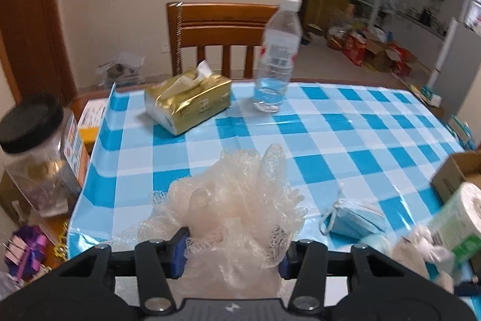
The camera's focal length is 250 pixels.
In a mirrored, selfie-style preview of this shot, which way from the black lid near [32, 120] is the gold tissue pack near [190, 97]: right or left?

left

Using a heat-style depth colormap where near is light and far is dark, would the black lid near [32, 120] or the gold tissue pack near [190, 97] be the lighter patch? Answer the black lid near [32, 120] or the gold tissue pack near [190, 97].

the black lid

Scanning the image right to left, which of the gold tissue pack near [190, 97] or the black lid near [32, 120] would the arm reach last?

the black lid

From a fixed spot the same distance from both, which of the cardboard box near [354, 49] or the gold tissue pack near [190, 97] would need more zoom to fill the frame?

the gold tissue pack

